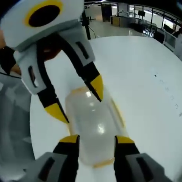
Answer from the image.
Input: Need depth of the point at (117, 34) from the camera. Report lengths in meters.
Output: Somewhere near 2.302 meters.
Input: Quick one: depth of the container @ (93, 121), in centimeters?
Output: Roughly 21.8 centimeters from the viewpoint.
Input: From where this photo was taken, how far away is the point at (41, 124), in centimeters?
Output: It's 23.5 centimeters away.
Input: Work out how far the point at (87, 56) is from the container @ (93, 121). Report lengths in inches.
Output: Somewhere around 7.1 inches.
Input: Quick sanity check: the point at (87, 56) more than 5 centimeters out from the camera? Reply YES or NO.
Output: YES
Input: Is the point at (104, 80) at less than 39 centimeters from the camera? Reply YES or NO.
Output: YES
